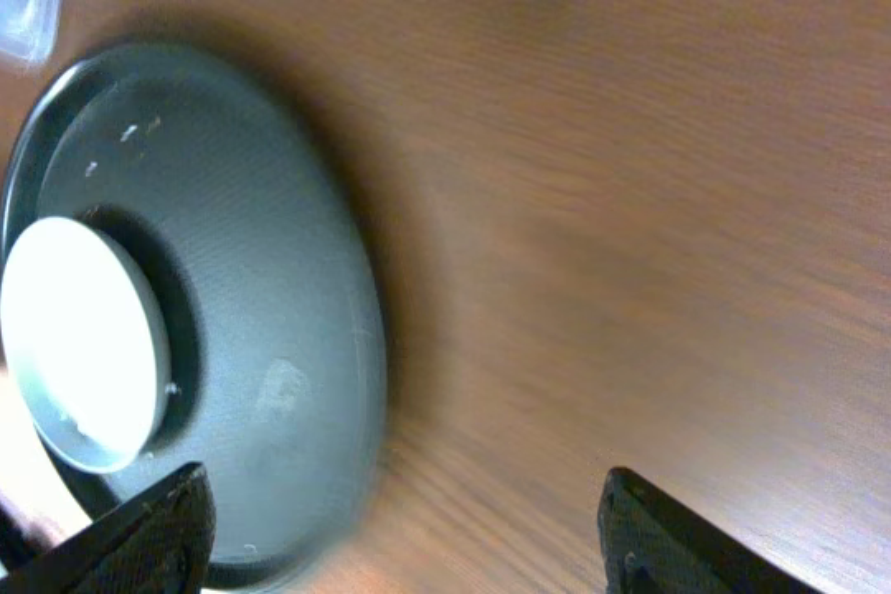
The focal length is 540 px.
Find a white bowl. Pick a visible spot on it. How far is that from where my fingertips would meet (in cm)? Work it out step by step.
Where the fingertips would meet: at (396, 491), depth ≈ 9.5 cm
White bowl: at (81, 320), depth ≈ 40.9 cm
Ahead = object depth - fingertip depth = 40.9 - 9.5 = 31.4 cm
Right of the fingertips ≈ -24.3 cm
Down from the fingertips ≈ -1.5 cm
Total distance = √(ahead² + right² + down²) = √(31.4² + (-24.3)² + (-1.5)²) = 39.7 cm
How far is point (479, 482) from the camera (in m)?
0.27
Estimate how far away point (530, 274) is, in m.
0.24
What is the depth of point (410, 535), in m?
0.29
